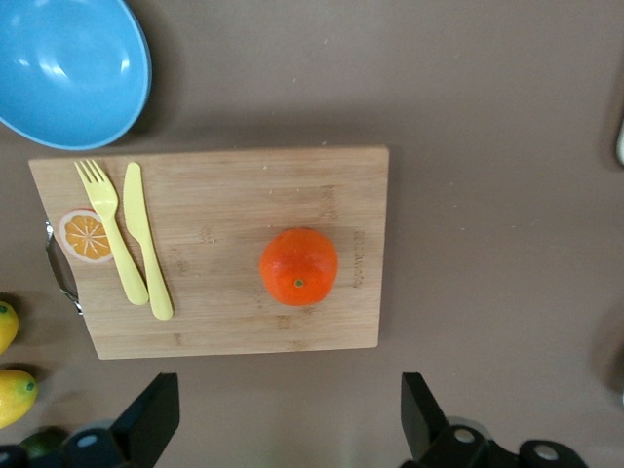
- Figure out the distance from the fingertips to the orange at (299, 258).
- 171 mm.
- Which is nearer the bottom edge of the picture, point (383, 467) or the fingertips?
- Point (383, 467).
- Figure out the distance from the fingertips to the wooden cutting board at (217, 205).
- 233 mm.
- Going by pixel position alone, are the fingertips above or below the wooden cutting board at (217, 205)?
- Below.
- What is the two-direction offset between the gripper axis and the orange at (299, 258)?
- 3 mm to the left, 30 mm up.
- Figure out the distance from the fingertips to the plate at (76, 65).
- 308 mm.
